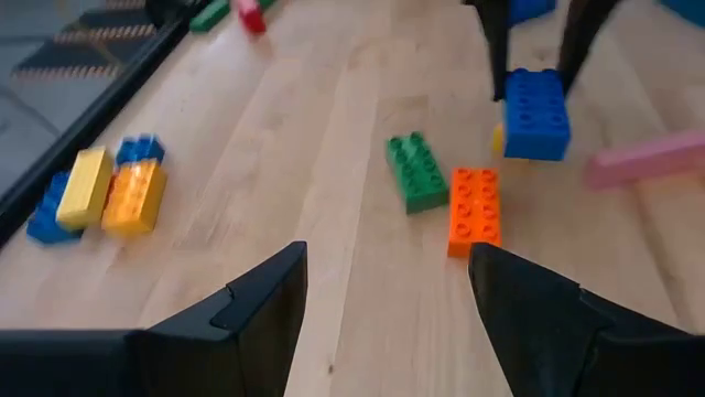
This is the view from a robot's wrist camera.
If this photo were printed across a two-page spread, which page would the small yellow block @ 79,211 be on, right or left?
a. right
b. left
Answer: b
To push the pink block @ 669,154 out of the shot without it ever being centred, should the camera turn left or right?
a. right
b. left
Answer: b
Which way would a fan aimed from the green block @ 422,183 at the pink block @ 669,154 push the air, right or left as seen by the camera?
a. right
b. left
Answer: a
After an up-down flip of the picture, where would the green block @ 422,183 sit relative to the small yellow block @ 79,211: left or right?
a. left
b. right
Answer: b
